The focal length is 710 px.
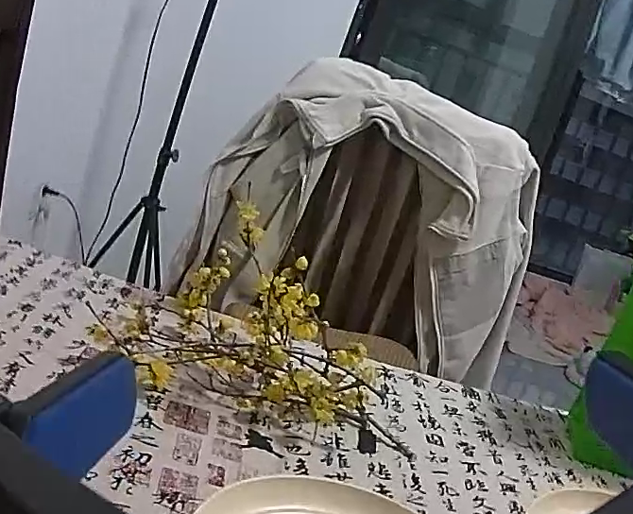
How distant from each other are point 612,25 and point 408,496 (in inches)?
102.12

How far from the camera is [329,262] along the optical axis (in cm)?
142.0

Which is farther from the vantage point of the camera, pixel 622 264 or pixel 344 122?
pixel 622 264

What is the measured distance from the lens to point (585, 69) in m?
2.720

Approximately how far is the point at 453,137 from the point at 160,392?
2.973 ft

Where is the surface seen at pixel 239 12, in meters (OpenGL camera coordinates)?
(-0.218, 0.667, -1.857)

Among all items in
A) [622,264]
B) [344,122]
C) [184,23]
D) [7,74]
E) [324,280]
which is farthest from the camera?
[622,264]

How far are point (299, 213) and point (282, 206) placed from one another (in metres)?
0.033

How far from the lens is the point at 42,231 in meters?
1.746

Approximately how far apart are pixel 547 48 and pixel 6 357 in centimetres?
199.3

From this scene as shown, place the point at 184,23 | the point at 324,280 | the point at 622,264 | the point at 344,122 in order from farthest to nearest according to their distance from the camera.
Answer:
the point at 622,264
the point at 184,23
the point at 324,280
the point at 344,122

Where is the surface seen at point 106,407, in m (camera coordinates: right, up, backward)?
(-0.040, -0.029, -0.129)

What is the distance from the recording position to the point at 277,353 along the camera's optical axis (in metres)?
0.610

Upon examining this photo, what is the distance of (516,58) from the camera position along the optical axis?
6.973ft

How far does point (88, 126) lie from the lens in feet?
6.044

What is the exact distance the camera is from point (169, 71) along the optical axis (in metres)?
1.835

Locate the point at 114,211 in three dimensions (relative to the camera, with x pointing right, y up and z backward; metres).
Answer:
(-0.582, 0.124, -1.977)

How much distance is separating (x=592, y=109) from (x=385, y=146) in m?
2.814

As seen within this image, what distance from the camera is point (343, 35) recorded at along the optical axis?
1924mm

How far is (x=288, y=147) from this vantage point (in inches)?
51.67

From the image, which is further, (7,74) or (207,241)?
(207,241)

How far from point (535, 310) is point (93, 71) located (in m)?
2.630
